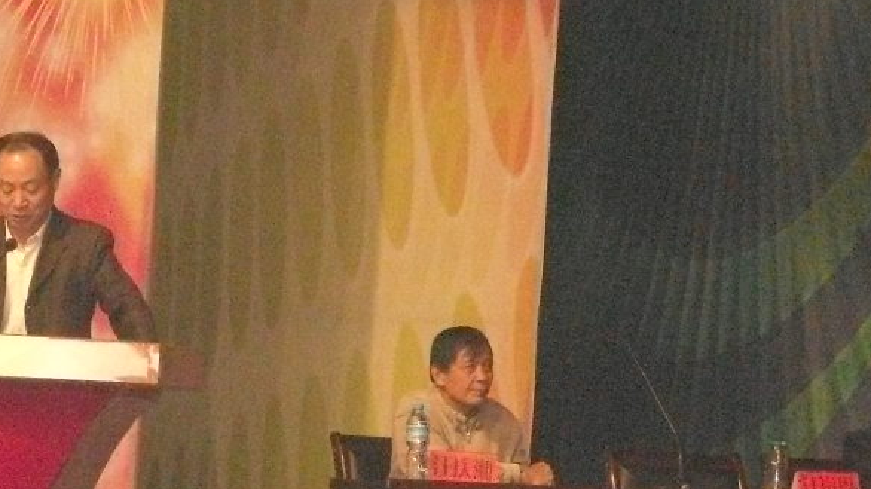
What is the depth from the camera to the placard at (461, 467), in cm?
1327.6
